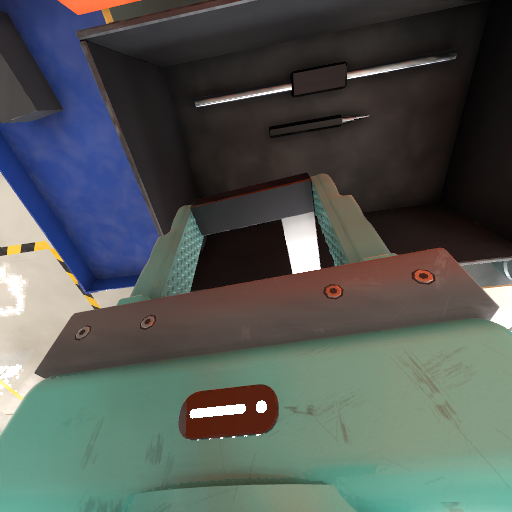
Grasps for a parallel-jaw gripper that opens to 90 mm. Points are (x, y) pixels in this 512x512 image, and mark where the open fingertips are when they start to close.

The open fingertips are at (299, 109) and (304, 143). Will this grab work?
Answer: Yes

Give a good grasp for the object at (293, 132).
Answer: [[317, 105], [318, 141]]

